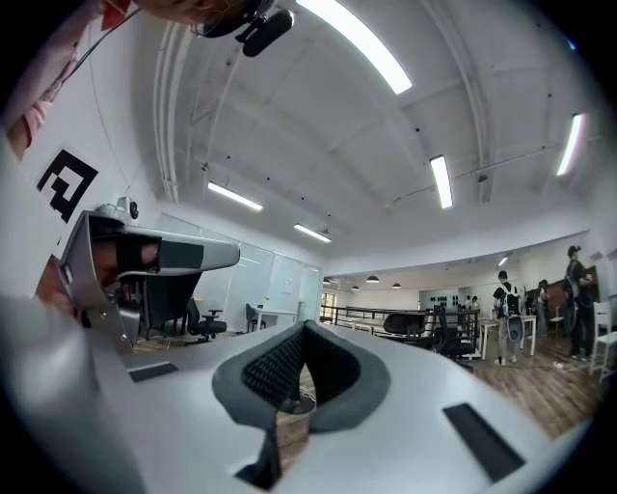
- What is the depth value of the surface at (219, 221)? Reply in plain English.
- The camera sees the surface at (219, 221) at a depth of 3.44 metres.
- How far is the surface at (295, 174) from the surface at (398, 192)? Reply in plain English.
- distance from the surface at (295, 174) to the surface at (398, 192) is roughly 2.48 metres
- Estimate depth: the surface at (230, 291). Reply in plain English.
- In camera coordinates, the surface at (230, 291) has a depth of 3.34 metres.
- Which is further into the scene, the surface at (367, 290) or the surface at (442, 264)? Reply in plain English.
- Depth comparison of the surface at (367, 290) and the surface at (442, 264): the farther is the surface at (367, 290).
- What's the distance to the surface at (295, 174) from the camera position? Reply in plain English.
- Relative to the camera, the surface at (295, 174) sits at a depth of 3.11 metres.
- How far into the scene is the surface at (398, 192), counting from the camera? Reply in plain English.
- Looking through the camera, the surface at (398, 192) is about 3.02 metres away.
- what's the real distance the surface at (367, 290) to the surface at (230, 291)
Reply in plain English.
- Measured in 3D, the distance from the surface at (367, 290) to the surface at (230, 291) is 4.76 metres.
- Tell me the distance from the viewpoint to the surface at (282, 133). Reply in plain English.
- The estimated depth of the surface at (282, 133) from the camera is 2.18 metres.
